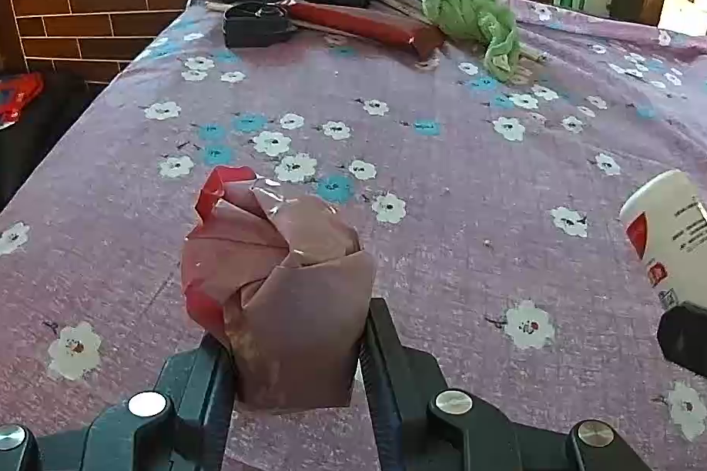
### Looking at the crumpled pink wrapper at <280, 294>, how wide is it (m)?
0.041 meters wide.

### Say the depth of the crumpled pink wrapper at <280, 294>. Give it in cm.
Roughly 9.1 centimeters from the viewpoint.

